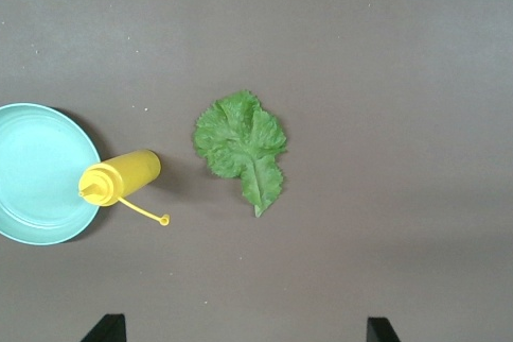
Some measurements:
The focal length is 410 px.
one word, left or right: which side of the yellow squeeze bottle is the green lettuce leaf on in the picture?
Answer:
right
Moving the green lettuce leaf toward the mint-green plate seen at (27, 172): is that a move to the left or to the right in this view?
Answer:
left
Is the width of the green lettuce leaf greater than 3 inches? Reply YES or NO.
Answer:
YES
